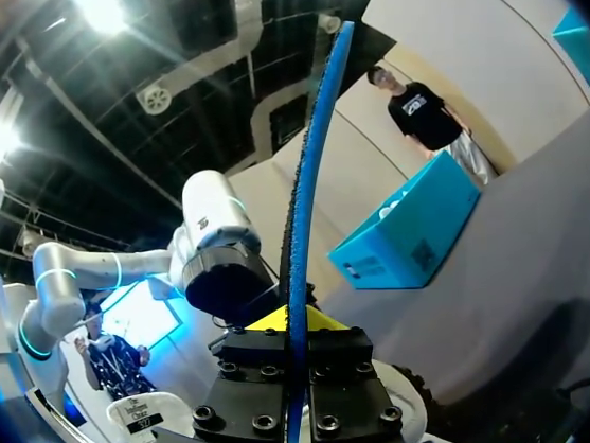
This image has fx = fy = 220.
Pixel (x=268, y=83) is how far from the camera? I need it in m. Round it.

It's roughly 3.90 m from the lens.

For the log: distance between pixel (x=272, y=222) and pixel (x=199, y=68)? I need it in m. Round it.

About 3.02 m apart.

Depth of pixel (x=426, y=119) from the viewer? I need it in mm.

I'd say 1470 mm.

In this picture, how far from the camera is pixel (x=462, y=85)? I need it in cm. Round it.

It's 131 cm away.

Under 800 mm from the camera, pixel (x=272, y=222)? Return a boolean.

False

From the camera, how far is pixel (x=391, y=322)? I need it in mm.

I'd say 315 mm.

